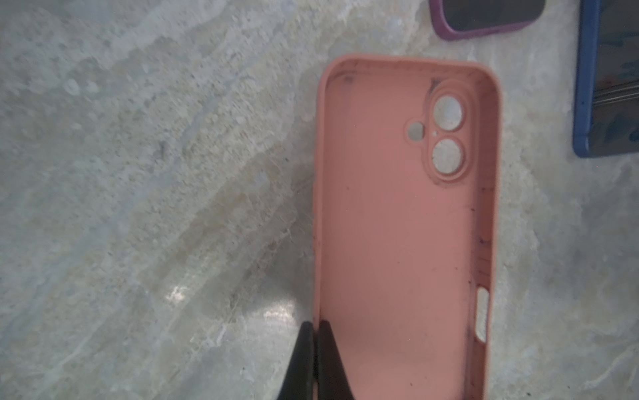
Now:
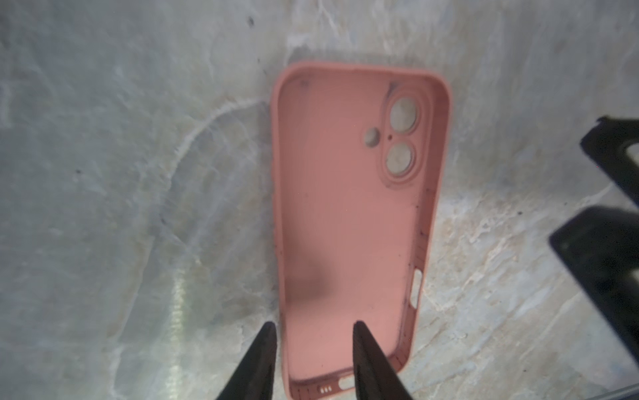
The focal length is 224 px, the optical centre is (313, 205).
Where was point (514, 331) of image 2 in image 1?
out of view
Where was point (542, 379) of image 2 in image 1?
out of view
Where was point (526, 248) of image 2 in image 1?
out of view
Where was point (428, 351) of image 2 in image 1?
out of view
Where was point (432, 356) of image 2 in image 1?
out of view
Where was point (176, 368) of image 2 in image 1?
out of view
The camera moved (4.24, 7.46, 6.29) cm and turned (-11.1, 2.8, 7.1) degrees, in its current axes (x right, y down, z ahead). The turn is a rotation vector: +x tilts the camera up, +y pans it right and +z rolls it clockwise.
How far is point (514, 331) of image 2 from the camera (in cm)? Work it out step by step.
In image 1: out of view, so can't triangulate
Estimated depth ~ 17.1 cm
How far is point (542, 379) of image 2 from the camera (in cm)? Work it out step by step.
In image 1: out of view, so can't triangulate
Estimated depth ~ 20.4 cm
